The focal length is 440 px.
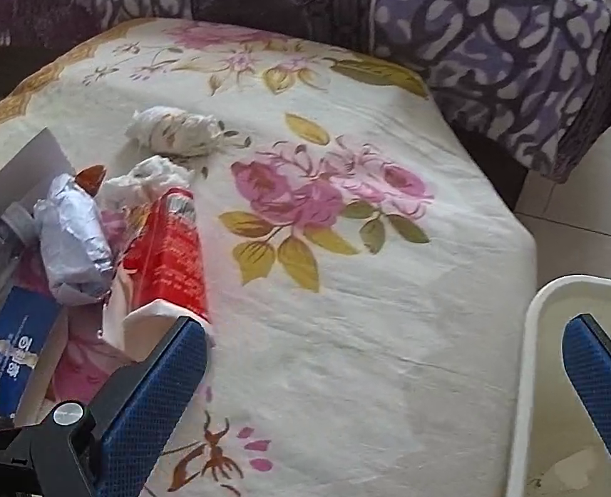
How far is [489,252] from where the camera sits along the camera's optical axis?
26.9 cm

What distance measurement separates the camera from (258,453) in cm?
20.5

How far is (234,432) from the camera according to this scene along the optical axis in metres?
0.21

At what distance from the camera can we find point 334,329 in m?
0.24

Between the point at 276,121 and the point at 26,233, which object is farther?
the point at 276,121

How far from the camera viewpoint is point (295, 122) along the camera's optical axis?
35.9 cm

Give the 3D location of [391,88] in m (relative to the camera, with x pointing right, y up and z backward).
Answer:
(0.081, 0.155, -0.404)

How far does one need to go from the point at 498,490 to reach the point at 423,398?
0.06 m

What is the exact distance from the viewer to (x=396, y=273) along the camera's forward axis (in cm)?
26.4

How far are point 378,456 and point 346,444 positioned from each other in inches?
0.66

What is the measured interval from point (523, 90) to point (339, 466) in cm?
41.6

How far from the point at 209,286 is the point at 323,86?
0.759ft

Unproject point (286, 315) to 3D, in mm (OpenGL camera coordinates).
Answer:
(-11, -38, -253)

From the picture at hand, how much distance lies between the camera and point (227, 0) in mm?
515

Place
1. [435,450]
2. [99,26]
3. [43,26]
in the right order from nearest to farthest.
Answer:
[435,450] < [99,26] < [43,26]

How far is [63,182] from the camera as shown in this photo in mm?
266

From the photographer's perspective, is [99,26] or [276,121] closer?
[276,121]

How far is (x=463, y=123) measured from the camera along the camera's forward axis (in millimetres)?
501

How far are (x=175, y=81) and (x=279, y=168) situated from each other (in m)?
0.18

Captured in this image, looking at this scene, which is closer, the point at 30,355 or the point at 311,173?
the point at 30,355

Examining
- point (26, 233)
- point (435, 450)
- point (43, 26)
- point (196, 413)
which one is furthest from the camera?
point (43, 26)

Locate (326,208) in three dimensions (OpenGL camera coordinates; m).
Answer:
(0.014, 0.027, -0.299)

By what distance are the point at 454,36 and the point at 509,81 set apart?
0.265 feet
